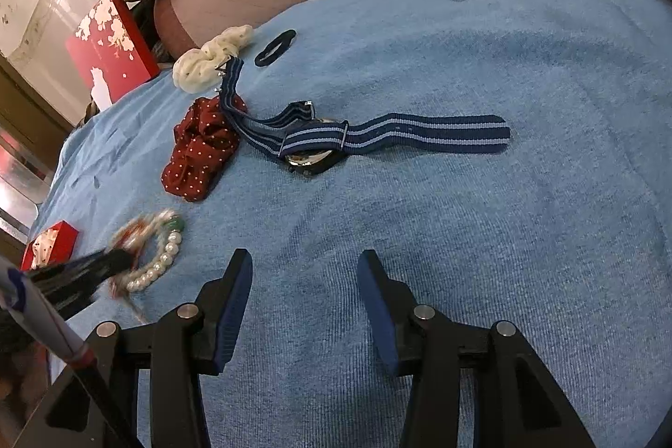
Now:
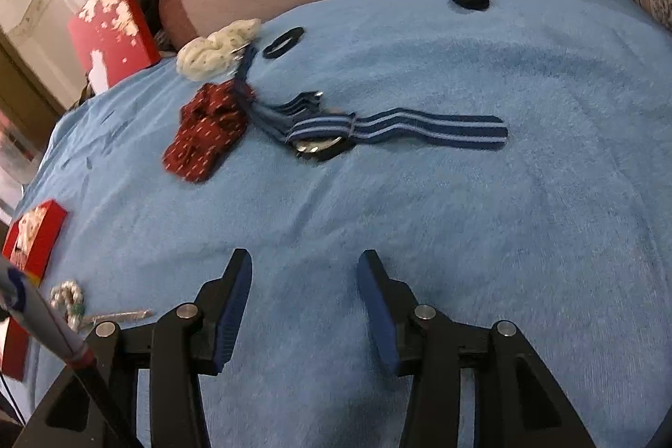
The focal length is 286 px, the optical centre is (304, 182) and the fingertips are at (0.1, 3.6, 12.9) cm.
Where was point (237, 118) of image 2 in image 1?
[228, 134]
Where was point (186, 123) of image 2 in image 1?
[180, 142]
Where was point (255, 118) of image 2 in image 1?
[246, 133]
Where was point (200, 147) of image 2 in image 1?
[195, 166]
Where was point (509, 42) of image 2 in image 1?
[509, 30]
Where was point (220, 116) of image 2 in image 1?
[212, 134]
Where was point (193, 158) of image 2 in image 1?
[190, 177]
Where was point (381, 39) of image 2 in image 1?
[376, 35]
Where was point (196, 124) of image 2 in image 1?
[189, 143]
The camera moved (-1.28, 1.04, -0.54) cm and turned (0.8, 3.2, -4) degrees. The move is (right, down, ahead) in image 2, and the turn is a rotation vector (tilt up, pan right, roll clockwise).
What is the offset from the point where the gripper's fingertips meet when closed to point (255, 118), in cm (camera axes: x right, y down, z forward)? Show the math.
Same point in image 1: (246, 133)
Lens distortion: small
Without the rotation = (246, 133) rotated by (-0.8, -3.2, 4) degrees = (233, 132)
Parallax in x = 233 - 255 = -22 px
Pixels from centre = 233 - 304 = -71 px
Depth = (focal length · move right - pixels from centre · move ahead) / parallax = (286 · (-1.28) - (-71) · (-0.54)) / (-22) = (-366.08 - 38.34) / (-22) = -404.42 / (-22) = 18.4 cm
Right of the camera ≈ -3.3 cm
Down from the camera ≈ -4.2 cm
From the fingertips = (right, down, depth) - fingertips = (-3.3, -4.2, 18.4) - (0.1, 3.6, 12.9) = (-3.4, -7.8, 5.5) cm
If I closed now, would that point be between the fingertips? no
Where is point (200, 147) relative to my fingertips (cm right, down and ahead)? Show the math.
Same point in image 1: (195, 166)
Lens distortion: small
Without the rotation = (195, 166) rotated by (-0.8, -3.2, 4) degrees = (178, 161)
Parallax in x = 178 - 200 = -22 px
Pixels from centre = 178 - 304 = -126 px
Depth = (focal length · move right - pixels from centre · move ahead) / parallax = (286 · (-1.28) - (-126) · (-0.54)) / (-22) = (-366.08 - 68.04) / (-22) = -434.12 / (-22) = 19.7 cm
Right of the camera ≈ -7.6 cm
Down from the camera ≈ -2.5 cm
From the fingertips = (right, down, depth) - fingertips = (-7.6, -2.5, 19.7) - (0.1, 3.6, 12.9) = (-7.7, -6.1, 6.8) cm
If I closed now, would that point be between the fingertips? no
